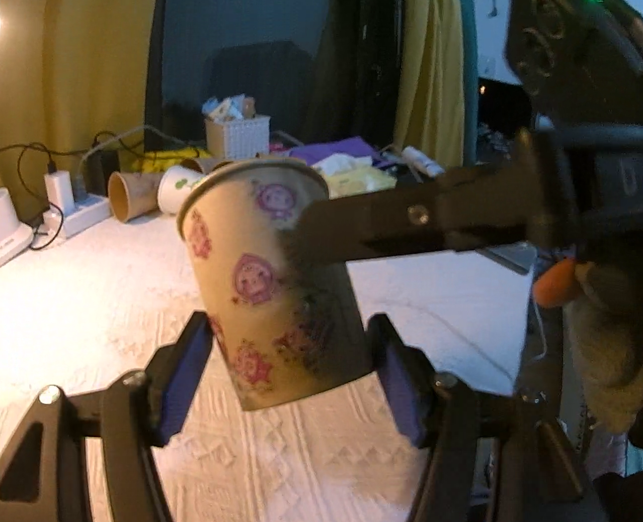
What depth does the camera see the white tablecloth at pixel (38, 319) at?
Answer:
185 mm
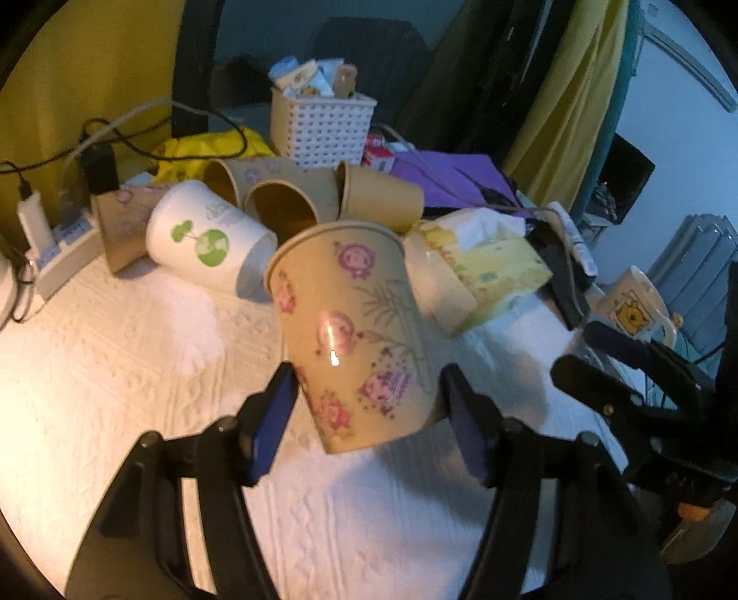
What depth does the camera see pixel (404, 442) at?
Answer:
154 mm
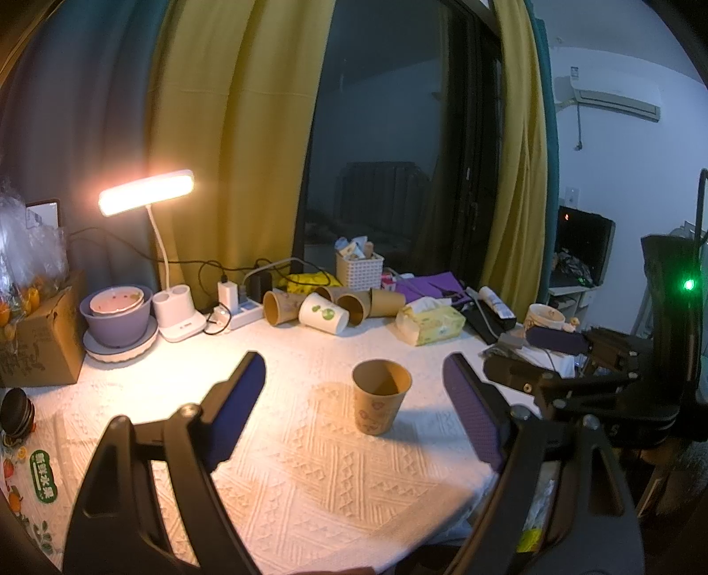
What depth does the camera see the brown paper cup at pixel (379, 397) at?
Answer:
272 mm
